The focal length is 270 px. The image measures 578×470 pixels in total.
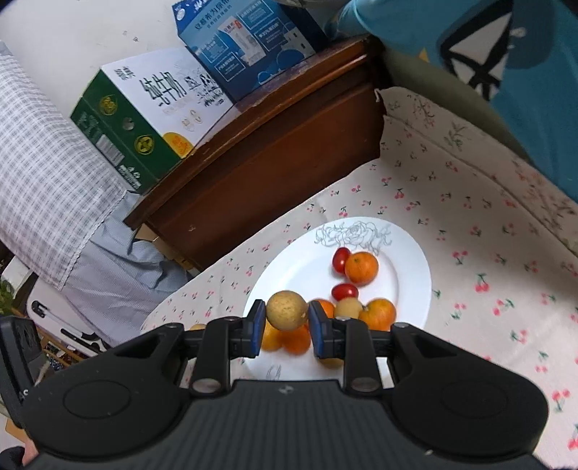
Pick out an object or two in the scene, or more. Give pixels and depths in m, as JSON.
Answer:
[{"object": "grey floral line drawing", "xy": [352, 233], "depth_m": 0.292}]

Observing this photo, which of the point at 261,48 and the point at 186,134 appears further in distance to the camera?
the point at 261,48

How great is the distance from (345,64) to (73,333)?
102.0cm

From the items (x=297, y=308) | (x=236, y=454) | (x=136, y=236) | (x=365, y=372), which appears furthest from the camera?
(x=136, y=236)

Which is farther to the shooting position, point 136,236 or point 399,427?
point 136,236

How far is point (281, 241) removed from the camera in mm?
377

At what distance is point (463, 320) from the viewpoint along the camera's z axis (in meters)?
0.17

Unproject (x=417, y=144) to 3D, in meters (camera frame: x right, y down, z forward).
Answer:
(0.151, -0.115, 0.270)

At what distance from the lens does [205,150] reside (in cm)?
34.0

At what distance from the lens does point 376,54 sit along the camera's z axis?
265 mm

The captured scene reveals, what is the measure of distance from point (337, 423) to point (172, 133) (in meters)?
0.40

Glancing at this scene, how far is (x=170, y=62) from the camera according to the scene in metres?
0.40

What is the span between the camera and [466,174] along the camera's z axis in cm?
20.8

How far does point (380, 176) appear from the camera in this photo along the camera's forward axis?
338 mm

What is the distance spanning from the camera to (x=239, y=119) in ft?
1.03

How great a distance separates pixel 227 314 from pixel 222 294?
0.04m

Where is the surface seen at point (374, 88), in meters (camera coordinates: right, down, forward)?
(0.117, -0.207, 0.303)

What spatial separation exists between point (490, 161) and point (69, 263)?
2.656ft
